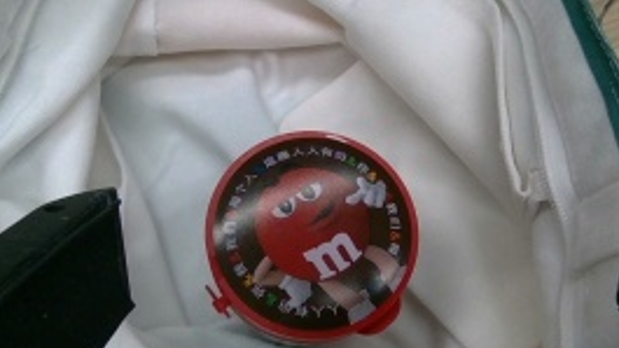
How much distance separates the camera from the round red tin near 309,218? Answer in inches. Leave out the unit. 5.9
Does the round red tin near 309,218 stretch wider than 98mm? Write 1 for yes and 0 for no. 0
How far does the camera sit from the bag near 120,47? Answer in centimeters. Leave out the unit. 23.2
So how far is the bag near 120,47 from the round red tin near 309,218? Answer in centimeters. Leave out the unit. 14.4
